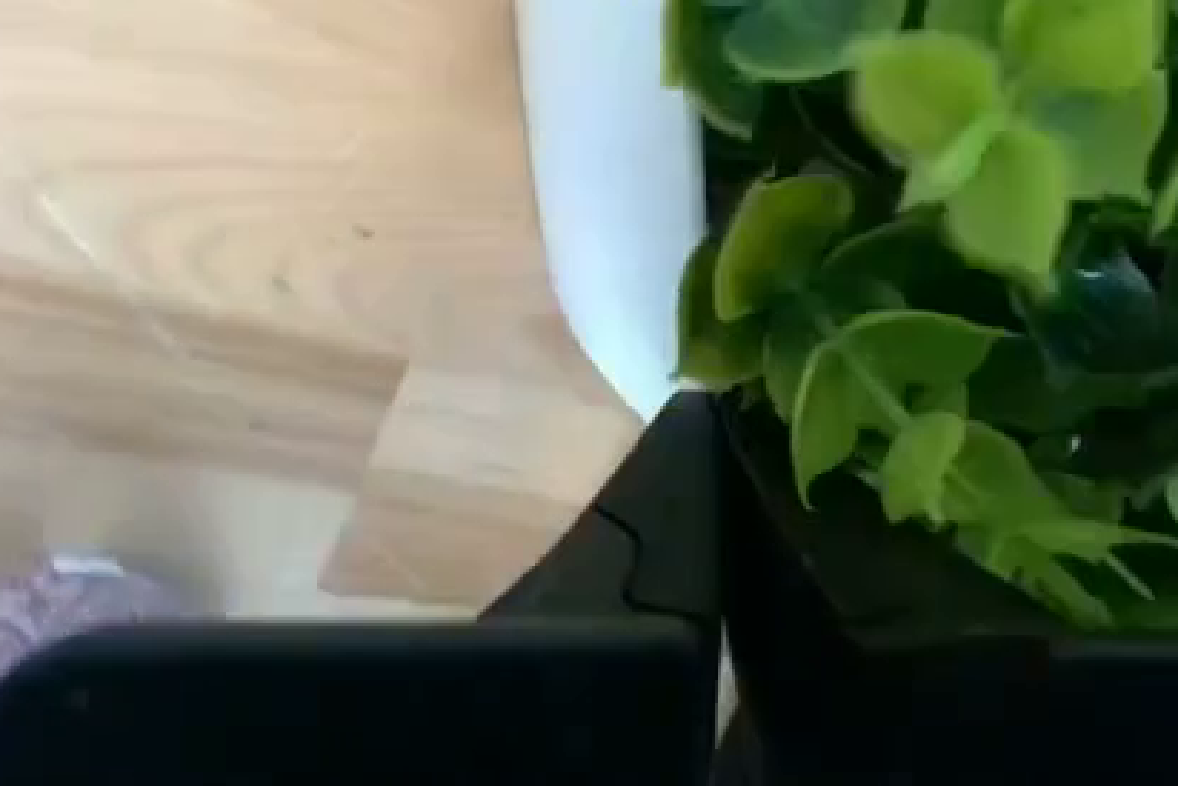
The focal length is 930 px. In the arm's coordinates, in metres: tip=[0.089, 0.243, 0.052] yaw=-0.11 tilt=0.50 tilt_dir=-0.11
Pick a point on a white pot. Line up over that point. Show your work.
White pot: at (613, 167)
Going straight down, the gripper lands at: (509, 259)
Error right in the picture ≈ 0.015 m
Error up in the picture ≈ 0.018 m
Picture right, in the arm's axes = (cos(yaw), sin(yaw)) = (cos(-0.11), sin(-0.11)) = (0.994, -0.110)
Picture up, in the arm's axes = (-sin(yaw), cos(yaw)) = (0.110, 0.994)
Move = error right × picture right + error up × picture up = 0.015 × (0.994, -0.110) + 0.018 × (0.110, 0.994) = (0.017, 0.016) m
Goal = tip + move = (0.089, 0.243) + (0.017, 0.016) = (0.106, 0.259) m
Length of the move = √(0.017² + 0.016²) = 0.023 m
Lined up already (within 0.02 m)? 0.023 ≥ 0.02, so no
